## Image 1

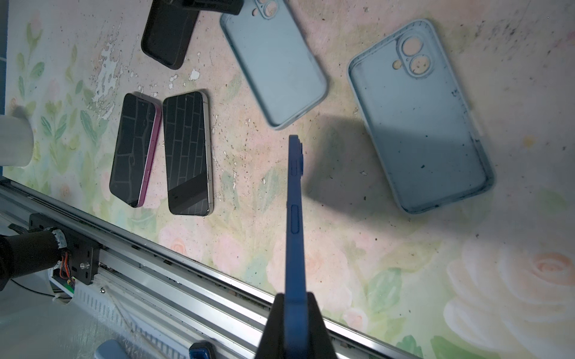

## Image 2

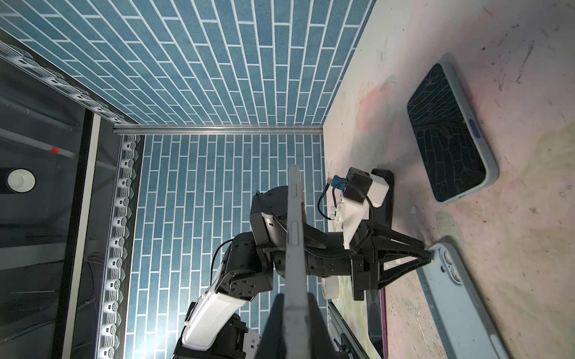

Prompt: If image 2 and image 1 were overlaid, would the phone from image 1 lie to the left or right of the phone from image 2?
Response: Left.

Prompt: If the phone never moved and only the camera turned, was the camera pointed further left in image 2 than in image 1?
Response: Yes.

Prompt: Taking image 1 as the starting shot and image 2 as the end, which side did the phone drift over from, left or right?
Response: Left.

